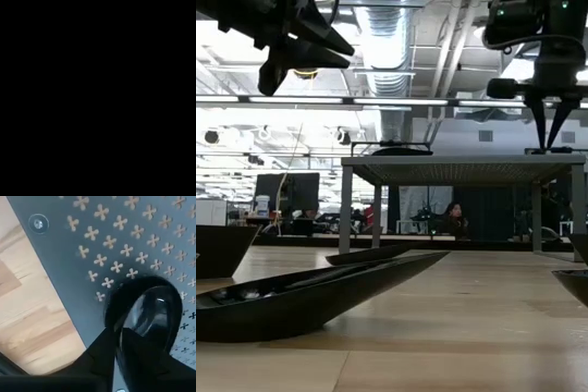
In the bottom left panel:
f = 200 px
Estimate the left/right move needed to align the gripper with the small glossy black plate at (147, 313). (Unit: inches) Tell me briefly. Estimate: 0.8 inches to the right.
